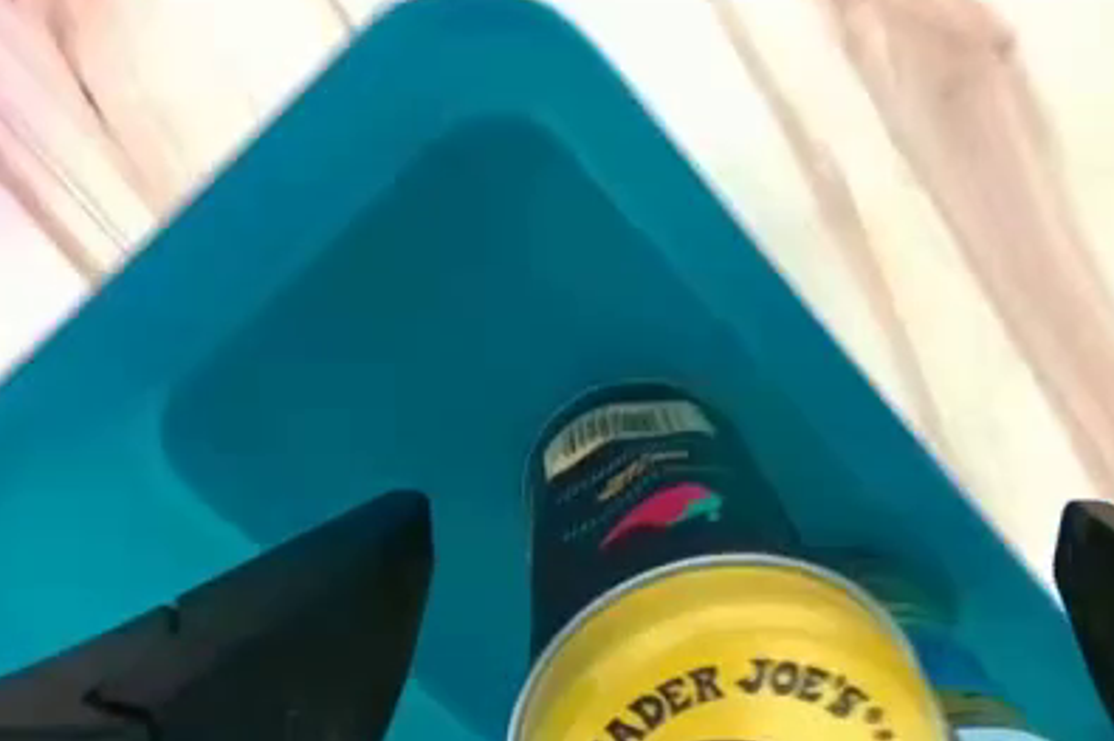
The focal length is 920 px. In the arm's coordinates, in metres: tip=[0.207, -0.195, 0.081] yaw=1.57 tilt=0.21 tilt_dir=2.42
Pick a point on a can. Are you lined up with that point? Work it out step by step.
Can: at (723, 711)
Going straight down, the gripper lands at: (756, 537)
Offset right in the picture ≈ -0.007 m
Offset up in the picture ≈ -0.012 m
Picture right, in the arm's axes = (cos(yaw), sin(yaw)) = (cos(1.57), sin(1.57)) = (0.001, 1.000)
Picture up, in the arm's axes = (-sin(yaw), cos(yaw)) = (-1.000, 0.001)
Move = offset right * picture right + offset up * picture up = -0.007 * (0.001, 1.000) + (-0.012) * (-1.000, 0.001) = (0.012, -0.007) m
Goal = tip + move = (0.207, -0.195) + (0.012, -0.007) = (0.219, -0.202) m
Length of the move = sqrt(0.012^2 + (-0.007)^2) = 0.014 m
Lined up (within 0.02 m)? 0.014 < 0.02, so yes
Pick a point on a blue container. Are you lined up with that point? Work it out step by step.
Blue container: at (300, 350)
Going straight down, the gripper lands at: (756, 537)
Offset right in the picture ≈ -0.074 m
Offset up in the picture ≈ 0.009 m
Picture right, in the arm's axes = (cos(yaw), sin(yaw)) = (cos(1.57), sin(1.57)) = (0.001, 1.000)
Picture up, in the arm's axes = (-sin(yaw), cos(yaw)) = (-1.000, 0.001)
Move = offset right * picture right + offset up * picture up = -0.074 * (0.001, 1.000) + 0.009 * (-1.000, 0.001) = (-0.009, -0.074) m
Goal = tip + move = (0.207, -0.195) + (-0.009, -0.074) = (0.198, -0.269) m
Length of the move = sqrt((-0.009)^2 + (-0.074)^2) = 0.075 m
Lined up (within 0.02 m)? 0.075 >= 0.02, so no
